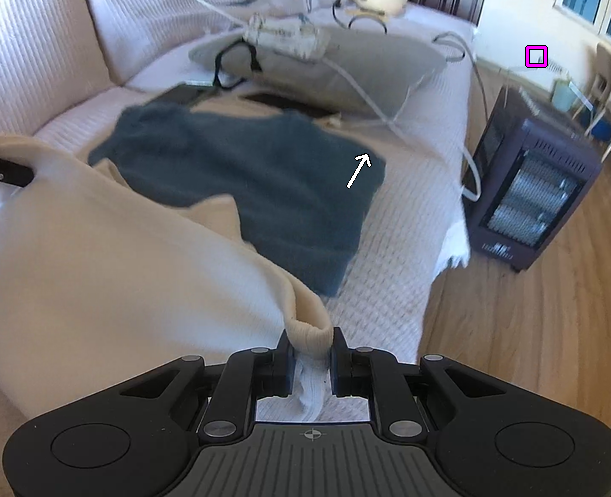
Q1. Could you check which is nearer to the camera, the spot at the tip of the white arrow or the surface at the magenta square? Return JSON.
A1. {"result": "spot at the tip of the white arrow"}

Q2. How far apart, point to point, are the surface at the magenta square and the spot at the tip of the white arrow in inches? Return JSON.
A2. {"result_in": 131.7}

